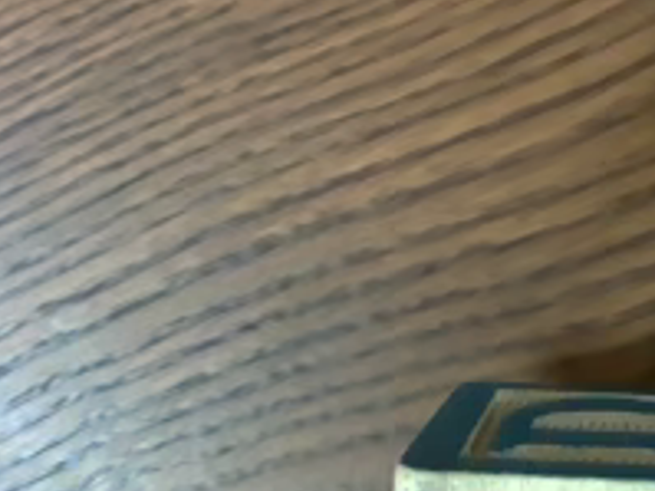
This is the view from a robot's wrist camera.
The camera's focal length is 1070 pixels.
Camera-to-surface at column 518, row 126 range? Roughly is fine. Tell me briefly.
Looks like 11cm.
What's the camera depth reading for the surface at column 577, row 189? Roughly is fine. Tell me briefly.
Estimated at 11cm.
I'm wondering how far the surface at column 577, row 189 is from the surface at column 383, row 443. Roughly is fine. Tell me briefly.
Roughly 3cm in a straight line.
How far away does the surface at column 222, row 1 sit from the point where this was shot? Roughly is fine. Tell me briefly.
I'd estimate 12cm.
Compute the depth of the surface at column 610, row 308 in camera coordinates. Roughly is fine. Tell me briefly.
The camera is 11cm from the surface at column 610, row 308.
